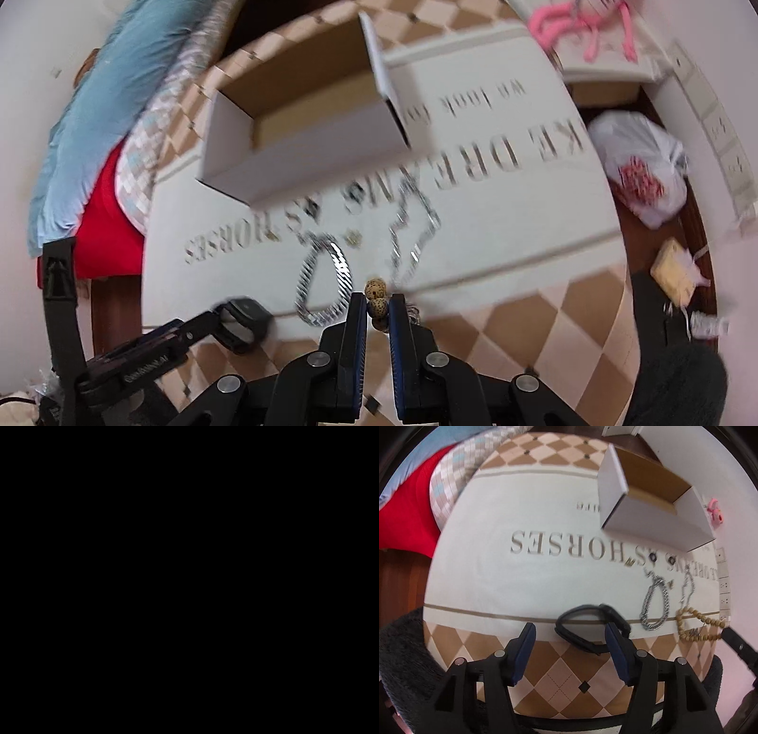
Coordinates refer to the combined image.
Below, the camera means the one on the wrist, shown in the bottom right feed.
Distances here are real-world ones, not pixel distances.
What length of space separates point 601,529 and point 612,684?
0.206m

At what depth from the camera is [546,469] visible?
7.32 inches

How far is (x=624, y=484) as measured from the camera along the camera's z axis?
4.32 inches

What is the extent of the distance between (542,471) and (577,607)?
0.224m

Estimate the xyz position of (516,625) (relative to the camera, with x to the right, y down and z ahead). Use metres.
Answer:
(-0.059, 0.042, 0.149)

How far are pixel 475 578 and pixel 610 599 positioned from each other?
0.540ft

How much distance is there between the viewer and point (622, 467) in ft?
0.539

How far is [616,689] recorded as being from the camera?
152 mm

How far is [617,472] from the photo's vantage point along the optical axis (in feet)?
0.375

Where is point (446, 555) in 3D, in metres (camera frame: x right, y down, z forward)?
(-0.172, -0.044, 0.145)

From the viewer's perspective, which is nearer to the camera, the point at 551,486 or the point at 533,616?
the point at 533,616

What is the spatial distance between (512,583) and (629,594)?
140 millimetres

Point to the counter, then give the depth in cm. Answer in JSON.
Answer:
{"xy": [478, 573], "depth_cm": 15.0}

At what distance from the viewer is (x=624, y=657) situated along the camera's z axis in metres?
0.075

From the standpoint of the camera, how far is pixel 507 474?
175 mm

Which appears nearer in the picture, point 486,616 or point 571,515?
point 486,616

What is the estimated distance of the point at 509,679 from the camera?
6.0 cm
